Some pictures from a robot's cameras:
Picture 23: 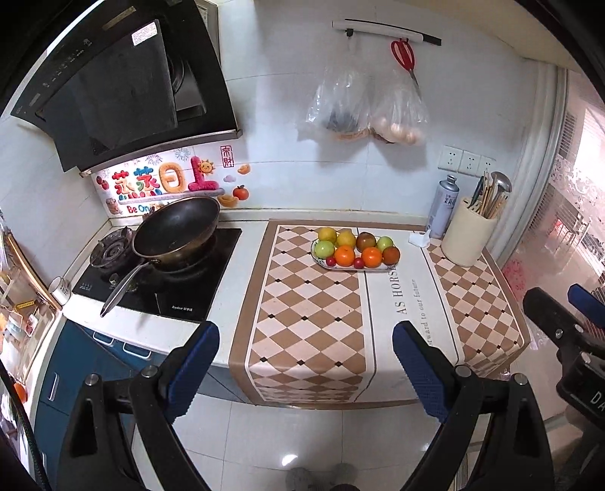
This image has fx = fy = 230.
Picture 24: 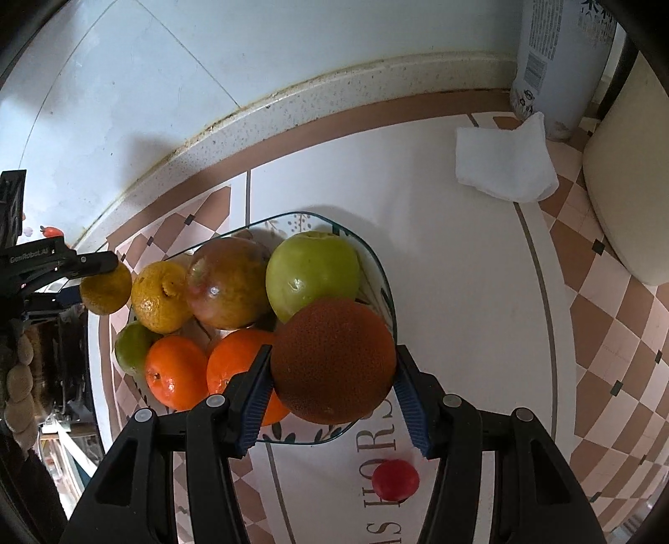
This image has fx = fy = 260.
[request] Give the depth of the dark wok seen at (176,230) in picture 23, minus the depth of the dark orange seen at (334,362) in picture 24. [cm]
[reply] 63.5 centimetres.
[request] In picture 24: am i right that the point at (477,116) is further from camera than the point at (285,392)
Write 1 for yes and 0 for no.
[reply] 1
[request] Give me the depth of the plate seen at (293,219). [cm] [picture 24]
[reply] 17.9 centimetres.
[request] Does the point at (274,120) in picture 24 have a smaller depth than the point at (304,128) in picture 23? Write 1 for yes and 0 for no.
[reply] 1
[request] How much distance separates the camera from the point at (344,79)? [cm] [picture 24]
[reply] 18.1 centimetres.
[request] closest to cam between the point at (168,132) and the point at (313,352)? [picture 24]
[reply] The point at (313,352).
